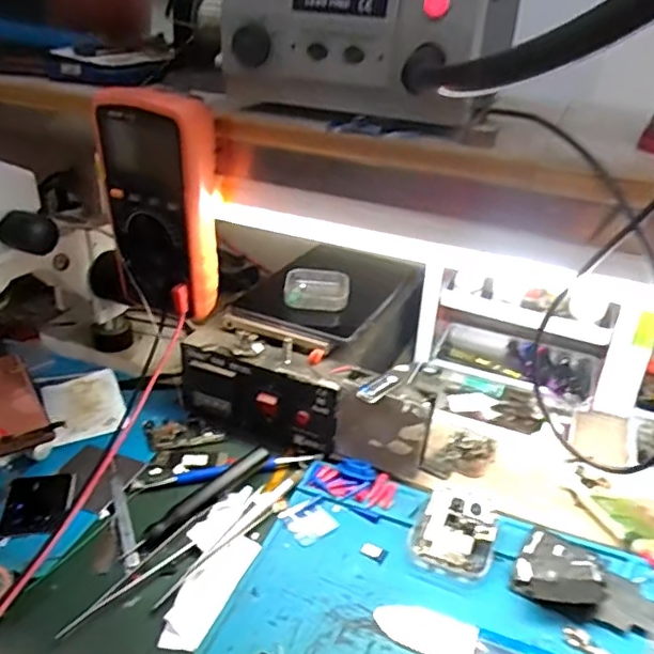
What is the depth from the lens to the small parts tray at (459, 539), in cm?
48.9
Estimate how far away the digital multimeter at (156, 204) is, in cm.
49.5
